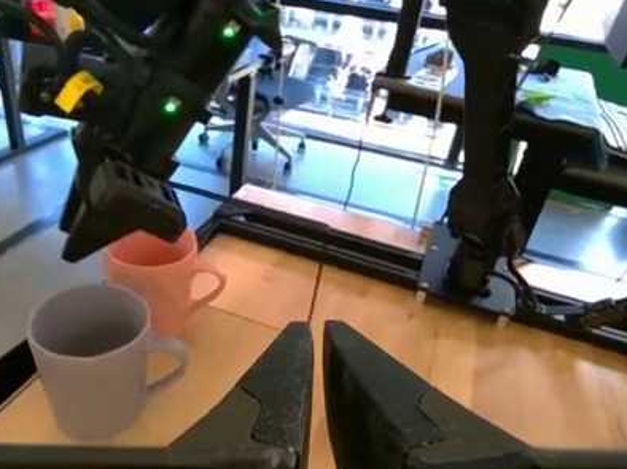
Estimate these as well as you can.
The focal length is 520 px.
After a vertical flip (top swapped with bottom), which half of the image would the pink mug at column 156, row 271 be in, right or left? left
Which side, right or left, should the arm veer to deliberately nudge the handle at column 202, row 301? left
If the handle at column 202, row 301 were slid right in the camera's view with the gripper held still, would the two get closer? yes
When listing objects in order starting from the image's right edge, does the pink mug at column 156, row 271 come after or before the gripper? after
